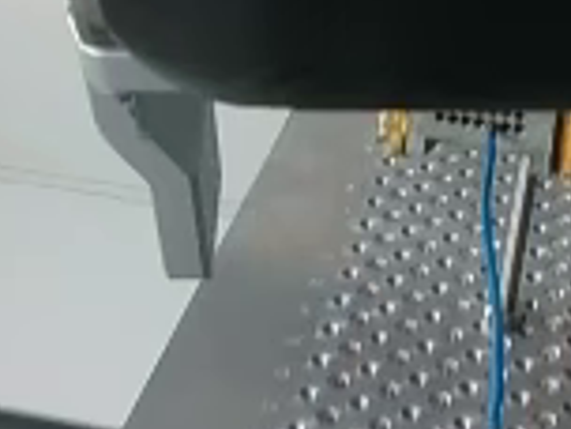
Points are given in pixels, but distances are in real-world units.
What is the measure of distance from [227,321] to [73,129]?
4.248ft

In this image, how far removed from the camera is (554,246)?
21.04 inches

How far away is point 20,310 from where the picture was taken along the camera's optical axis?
156.0 centimetres

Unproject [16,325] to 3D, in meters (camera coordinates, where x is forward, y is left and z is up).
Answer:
(1.531, 0.355, -0.147)

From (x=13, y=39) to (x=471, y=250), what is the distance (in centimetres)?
125.9

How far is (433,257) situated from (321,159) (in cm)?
9.8

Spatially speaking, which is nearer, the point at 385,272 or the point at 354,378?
the point at 354,378

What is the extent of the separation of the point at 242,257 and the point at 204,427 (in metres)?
0.108

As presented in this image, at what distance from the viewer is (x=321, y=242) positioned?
52.9 centimetres

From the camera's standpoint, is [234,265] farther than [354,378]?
Yes

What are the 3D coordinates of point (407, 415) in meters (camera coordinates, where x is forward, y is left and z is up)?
(0.440, -0.047, -0.077)

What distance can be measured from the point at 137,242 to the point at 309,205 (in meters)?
1.162

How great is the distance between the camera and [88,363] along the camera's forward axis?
4.842ft

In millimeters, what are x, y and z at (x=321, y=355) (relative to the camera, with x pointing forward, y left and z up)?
(464, -15, -57)

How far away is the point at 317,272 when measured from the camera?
0.510m

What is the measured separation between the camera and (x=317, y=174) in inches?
22.78

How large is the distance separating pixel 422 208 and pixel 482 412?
0.461 ft

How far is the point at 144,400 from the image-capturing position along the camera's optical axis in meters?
0.439

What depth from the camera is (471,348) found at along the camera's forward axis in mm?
470

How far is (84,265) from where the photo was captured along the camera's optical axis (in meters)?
1.642
